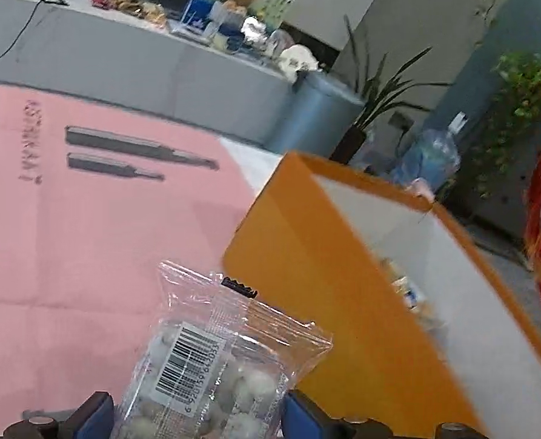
Prompt: Identify the one closer to the camera: the surface at (478, 351) or the orange box @ (321, 277).
Response: the orange box @ (321, 277)

Prompt: Which one's nearer, the surface at (5, 252) or the surface at (288, 74)?
Response: the surface at (5, 252)

Prompt: In the actual world, the orange box @ (321, 277) is how far from the pink mat @ (55, 264)?
Response: 173 mm

